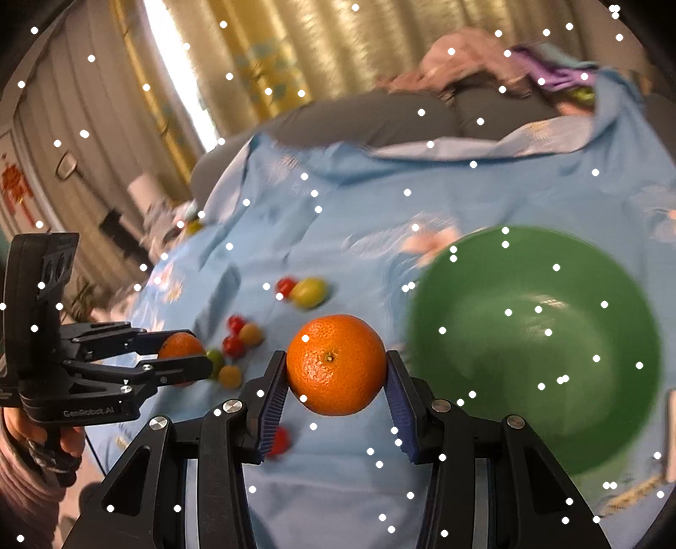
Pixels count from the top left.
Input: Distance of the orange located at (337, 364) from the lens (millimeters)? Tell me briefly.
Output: Somewhere near 103 mm.
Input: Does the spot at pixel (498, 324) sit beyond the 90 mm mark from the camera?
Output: Yes.
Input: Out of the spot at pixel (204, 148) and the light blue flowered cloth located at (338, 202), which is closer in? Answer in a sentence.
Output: It's the light blue flowered cloth located at (338, 202).
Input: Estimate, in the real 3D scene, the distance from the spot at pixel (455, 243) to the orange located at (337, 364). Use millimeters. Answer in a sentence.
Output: They're about 152 mm apart.
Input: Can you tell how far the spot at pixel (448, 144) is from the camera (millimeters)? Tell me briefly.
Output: Looks like 444 mm.
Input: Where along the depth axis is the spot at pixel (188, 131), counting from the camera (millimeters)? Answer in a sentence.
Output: The depth is 830 mm.
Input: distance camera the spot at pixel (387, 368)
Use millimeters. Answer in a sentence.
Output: The spot at pixel (387, 368) sits about 111 mm away.
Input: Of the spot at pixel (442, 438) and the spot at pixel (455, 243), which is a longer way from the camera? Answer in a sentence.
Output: The farther one is the spot at pixel (455, 243).
